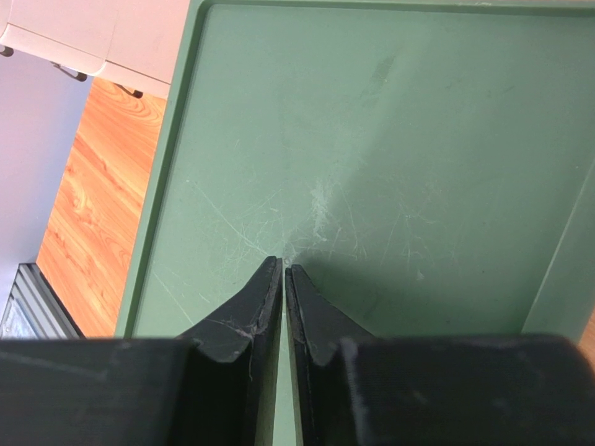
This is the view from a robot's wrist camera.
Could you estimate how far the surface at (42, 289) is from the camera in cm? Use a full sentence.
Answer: The surface at (42, 289) sits 71.2 centimetres from the camera.
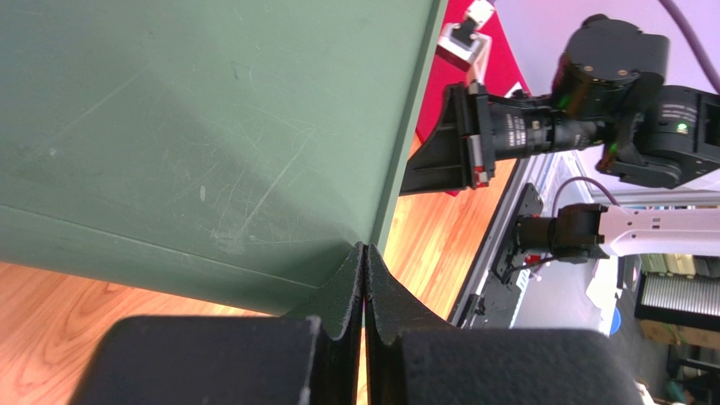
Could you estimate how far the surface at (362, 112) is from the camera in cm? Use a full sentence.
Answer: The surface at (362, 112) sits 16.3 centimetres from the camera.
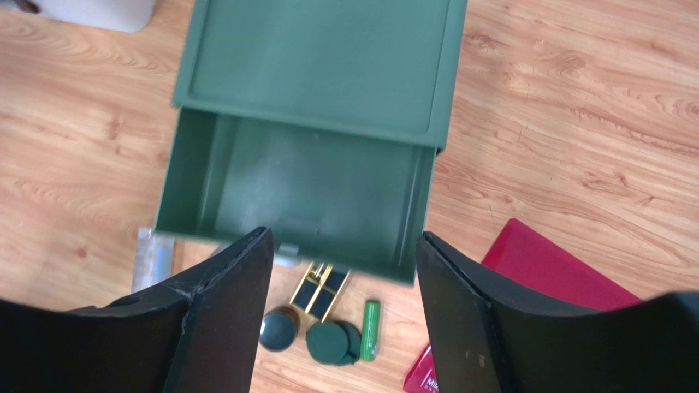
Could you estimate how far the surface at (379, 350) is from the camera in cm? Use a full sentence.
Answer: The surface at (379, 350) sits 42.6 centimetres from the camera.
